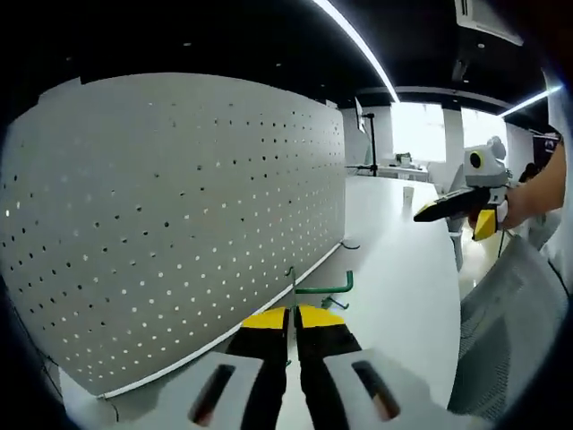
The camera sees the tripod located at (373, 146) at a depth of 1.95 metres.
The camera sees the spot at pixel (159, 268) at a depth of 0.17 metres.
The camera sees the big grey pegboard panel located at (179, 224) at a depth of 0.18 metres.
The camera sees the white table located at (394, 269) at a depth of 0.40 metres.
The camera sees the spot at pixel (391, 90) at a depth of 3.09 metres.
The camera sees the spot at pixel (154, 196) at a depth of 0.16 metres.
